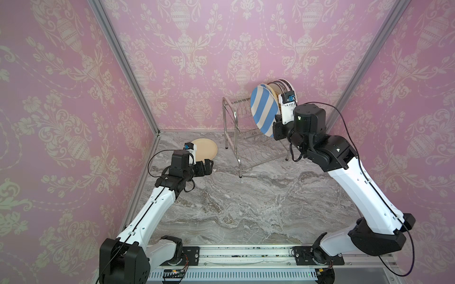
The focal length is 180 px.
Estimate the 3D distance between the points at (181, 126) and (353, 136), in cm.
108.5
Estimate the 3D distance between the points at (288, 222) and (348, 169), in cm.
54.5
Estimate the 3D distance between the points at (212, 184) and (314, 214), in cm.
54.1
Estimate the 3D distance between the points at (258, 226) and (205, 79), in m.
0.82
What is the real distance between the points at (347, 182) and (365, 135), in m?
0.67
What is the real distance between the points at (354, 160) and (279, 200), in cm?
56.0
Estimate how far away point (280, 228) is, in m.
0.83
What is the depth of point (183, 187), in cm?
60.9
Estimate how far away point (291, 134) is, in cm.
51.0
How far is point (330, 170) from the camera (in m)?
0.43
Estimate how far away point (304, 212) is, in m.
0.88
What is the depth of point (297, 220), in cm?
85.4
